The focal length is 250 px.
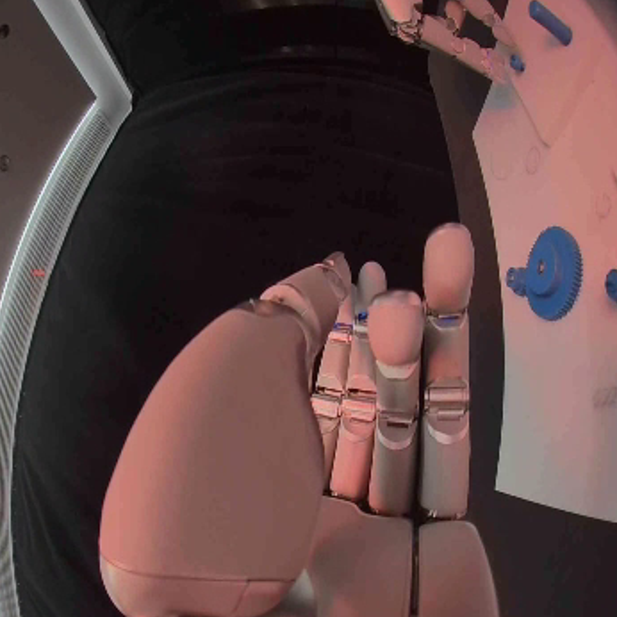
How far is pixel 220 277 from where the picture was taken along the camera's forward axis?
69.0 cm

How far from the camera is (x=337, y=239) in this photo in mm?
699

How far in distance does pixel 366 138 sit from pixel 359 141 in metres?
0.033

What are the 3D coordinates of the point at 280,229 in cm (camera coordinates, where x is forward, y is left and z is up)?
(71.9, 8.0, 19.1)

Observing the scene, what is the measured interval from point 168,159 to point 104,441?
0.910 metres

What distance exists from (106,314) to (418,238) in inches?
42.22

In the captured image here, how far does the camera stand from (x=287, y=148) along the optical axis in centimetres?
80.5

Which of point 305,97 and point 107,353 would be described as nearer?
point 107,353

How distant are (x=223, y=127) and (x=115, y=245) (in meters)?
0.577

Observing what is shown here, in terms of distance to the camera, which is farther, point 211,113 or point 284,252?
point 211,113

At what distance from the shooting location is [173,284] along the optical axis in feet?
2.293

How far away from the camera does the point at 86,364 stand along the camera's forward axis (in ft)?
2.136

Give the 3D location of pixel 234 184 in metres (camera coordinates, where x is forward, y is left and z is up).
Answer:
(0.780, 0.244, 0.346)

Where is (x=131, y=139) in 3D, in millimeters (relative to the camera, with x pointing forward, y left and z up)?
(947, 873, 734)

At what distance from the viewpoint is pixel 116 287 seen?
28.33 inches

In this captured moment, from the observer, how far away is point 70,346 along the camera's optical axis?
67.4cm

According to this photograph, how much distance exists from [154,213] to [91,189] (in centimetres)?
56.6

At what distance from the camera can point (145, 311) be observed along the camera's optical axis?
2.244ft

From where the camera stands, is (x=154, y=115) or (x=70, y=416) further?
(x=154, y=115)

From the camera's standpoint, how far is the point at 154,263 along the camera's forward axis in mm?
728

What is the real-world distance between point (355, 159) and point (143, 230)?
2.573ft
